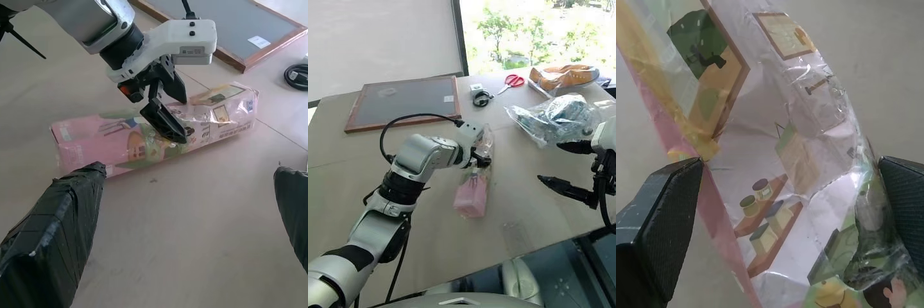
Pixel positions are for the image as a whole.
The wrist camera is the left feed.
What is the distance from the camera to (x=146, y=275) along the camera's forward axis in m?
0.231

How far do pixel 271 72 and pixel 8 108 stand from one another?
1.400 feet

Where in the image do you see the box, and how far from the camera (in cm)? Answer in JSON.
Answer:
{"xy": [101, 138], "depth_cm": 25.6}

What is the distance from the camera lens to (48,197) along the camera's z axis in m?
0.070

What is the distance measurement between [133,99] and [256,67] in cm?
29.1

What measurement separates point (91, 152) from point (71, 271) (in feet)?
0.619

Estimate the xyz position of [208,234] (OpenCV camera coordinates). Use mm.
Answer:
(56, 82, 256)

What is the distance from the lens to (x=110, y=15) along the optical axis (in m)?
0.214

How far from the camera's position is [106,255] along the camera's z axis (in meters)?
0.239

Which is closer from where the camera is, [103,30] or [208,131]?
[103,30]

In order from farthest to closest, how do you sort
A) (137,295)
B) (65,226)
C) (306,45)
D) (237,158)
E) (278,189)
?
(306,45), (237,158), (137,295), (278,189), (65,226)

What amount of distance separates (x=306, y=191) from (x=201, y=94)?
10.12 inches

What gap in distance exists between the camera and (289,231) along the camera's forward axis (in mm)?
86

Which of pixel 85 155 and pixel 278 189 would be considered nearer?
pixel 278 189

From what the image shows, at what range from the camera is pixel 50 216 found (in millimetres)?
63

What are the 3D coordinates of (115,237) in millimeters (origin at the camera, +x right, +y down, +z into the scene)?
(-38, 82, 250)

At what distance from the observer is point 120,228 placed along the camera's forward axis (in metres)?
0.256

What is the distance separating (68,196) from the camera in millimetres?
70
